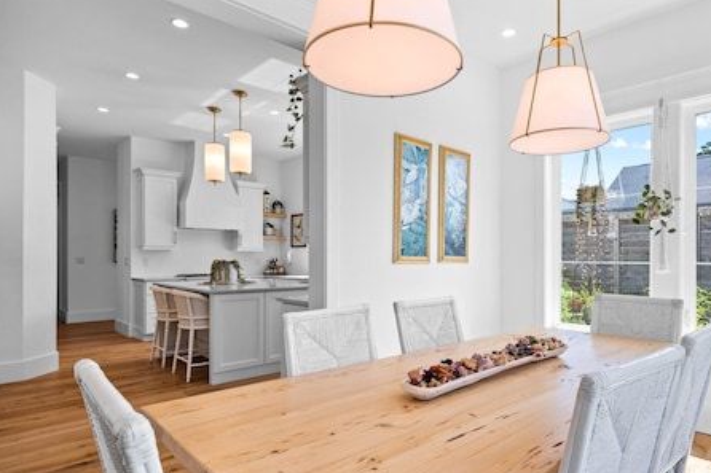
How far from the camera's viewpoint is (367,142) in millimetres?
3167

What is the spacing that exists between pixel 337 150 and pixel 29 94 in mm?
3371

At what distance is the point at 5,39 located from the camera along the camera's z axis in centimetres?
397

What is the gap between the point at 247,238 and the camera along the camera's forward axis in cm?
755

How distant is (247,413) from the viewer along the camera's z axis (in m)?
1.25

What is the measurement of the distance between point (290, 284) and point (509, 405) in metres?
3.74

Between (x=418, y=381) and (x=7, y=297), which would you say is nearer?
(x=418, y=381)

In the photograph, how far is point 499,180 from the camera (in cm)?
409

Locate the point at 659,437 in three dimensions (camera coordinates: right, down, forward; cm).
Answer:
(74, 49, 104)

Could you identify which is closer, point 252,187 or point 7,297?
point 7,297

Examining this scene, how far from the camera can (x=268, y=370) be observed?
4.55 metres

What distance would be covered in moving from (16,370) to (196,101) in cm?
311

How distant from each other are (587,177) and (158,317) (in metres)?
4.40

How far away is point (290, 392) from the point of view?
56.2 inches

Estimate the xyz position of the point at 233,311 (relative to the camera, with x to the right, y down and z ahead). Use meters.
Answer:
(-1.10, 0.70, 4.36)

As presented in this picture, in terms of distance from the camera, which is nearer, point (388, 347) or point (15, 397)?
point (388, 347)

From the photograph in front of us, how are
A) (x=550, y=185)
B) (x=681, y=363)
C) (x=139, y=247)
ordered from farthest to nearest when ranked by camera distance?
(x=139, y=247), (x=550, y=185), (x=681, y=363)

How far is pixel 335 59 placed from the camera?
4.63 ft

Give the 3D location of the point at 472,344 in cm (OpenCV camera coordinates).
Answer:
(55, 51, 208)

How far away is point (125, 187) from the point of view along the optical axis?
6967 mm

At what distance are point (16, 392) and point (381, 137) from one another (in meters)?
3.64

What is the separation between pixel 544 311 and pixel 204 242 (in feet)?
17.5

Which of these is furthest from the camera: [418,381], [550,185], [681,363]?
[550,185]
